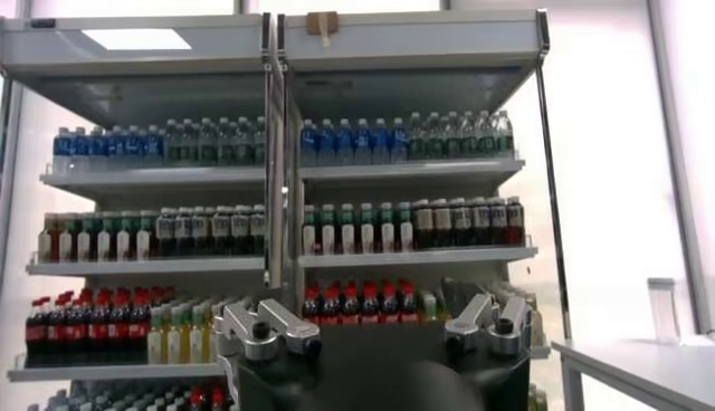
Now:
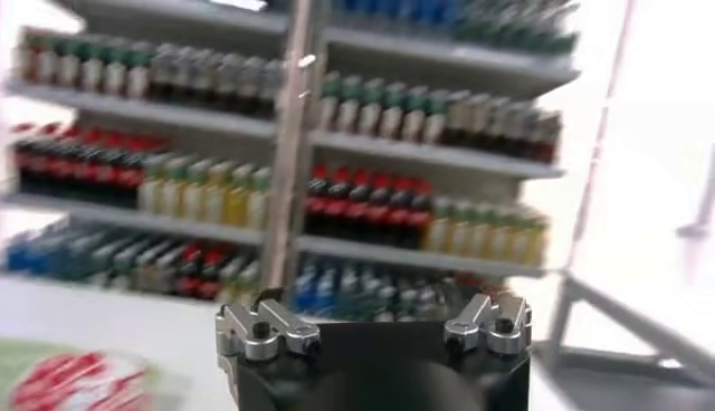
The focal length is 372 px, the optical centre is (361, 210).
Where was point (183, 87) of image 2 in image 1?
[183, 239]
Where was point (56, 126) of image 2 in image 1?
[69, 296]
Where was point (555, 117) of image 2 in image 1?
[514, 202]
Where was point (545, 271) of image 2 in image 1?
[548, 349]
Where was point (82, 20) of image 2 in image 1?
[94, 202]
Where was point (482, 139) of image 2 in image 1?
[454, 234]
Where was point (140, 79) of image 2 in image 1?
[145, 239]
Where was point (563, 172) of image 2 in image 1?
[537, 249]
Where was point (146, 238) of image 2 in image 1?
[151, 392]
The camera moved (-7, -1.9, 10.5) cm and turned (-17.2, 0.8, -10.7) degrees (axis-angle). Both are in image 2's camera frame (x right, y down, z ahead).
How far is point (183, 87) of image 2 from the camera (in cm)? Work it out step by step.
Same point in image 1: (183, 239)
Lens distortion: small
With the camera's turn undone = (183, 239) rotated by (17.2, -0.8, 10.7) degrees = (178, 90)
Shift in x = 178 - 183 = -5 px, too small to triangulate
Estimated depth ~ 121.3 cm
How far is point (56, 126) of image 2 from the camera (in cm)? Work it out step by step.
Same point in image 1: (69, 296)
Lens distortion: small
With the camera's turn undone = (69, 296) rotated by (17.2, -0.8, 10.7) degrees = (61, 127)
Shift in x = 61 - 56 = 5 px, too small to triangulate
Estimated depth ~ 131.2 cm
